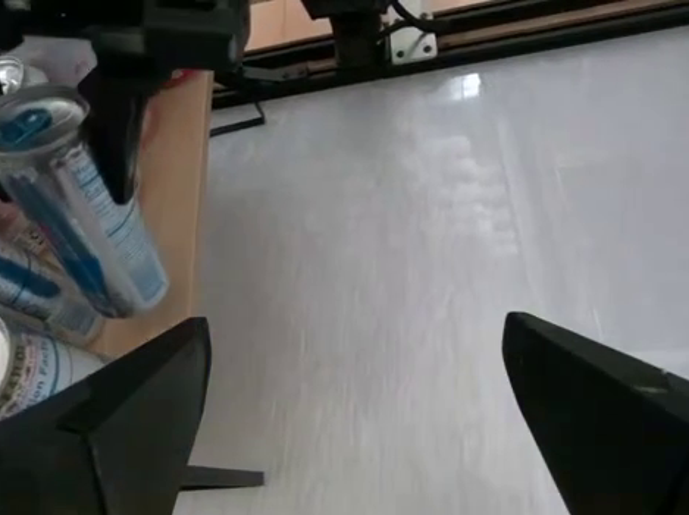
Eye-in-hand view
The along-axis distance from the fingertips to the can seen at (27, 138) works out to 4 in.
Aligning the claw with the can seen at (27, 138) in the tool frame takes 5 in to the left and 1 in up.
